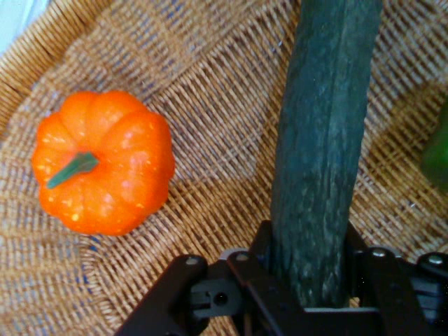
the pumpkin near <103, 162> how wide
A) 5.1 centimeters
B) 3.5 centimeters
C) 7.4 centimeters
C
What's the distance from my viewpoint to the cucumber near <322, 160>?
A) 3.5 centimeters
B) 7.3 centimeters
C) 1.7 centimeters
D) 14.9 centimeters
D
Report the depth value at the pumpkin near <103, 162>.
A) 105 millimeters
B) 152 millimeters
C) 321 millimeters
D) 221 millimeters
D
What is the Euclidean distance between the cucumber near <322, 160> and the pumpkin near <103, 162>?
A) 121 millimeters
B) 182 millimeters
A
